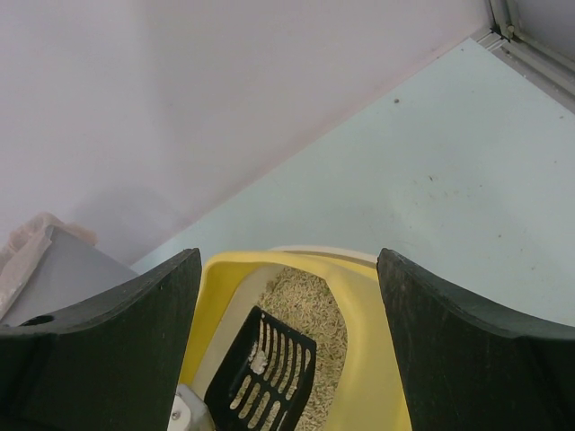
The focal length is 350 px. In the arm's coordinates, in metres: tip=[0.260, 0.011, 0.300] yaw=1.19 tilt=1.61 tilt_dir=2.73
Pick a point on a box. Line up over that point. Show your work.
Box: at (374, 359)
Where the gripper would land: (479, 404)
Offset right in the picture ≈ -0.034 m
Offset up in the picture ≈ 0.008 m
Picture right, in the arm's axes = (cos(yaw), sin(yaw)) = (cos(1.19), sin(1.19)) = (0.372, 0.928)
Picture up, in the arm's axes = (-sin(yaw), cos(yaw)) = (-0.928, 0.372)
Move = offset right * picture right + offset up * picture up = -0.034 * (0.372, 0.928) + 0.008 * (-0.928, 0.372) = (-0.020, -0.029) m
Target = tip + move = (0.260, 0.011) + (-0.020, -0.029) = (0.240, -0.018) m
Distance to move = sqrt((-0.020)^2 + (-0.029)^2) = 0.035 m
Lined up before moving (within 0.02 m)? 0.035 >= 0.02, so no
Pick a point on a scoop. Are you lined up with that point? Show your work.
Scoop: at (269, 382)
Where the gripper would land: (479, 404)
Offset right in the picture ≈ -0.127 m
Offset up in the picture ≈ 0.006 m
Picture right, in the arm's axes = (cos(yaw), sin(yaw)) = (cos(1.19), sin(1.19)) = (0.372, 0.928)
Picture up, in the arm's axes = (-sin(yaw), cos(yaw)) = (-0.928, 0.372)
Move = offset right * picture right + offset up * picture up = -0.127 * (0.372, 0.928) + 0.006 * (-0.928, 0.372) = (-0.053, -0.116) m
Target = tip + move = (0.260, 0.011) + (-0.053, -0.116) = (0.207, -0.105) m
Distance to move = sqrt((-0.053)^2 + (-0.116)^2) = 0.128 m
Lined up (within 0.02 m)? 0.128 >= 0.02, so no
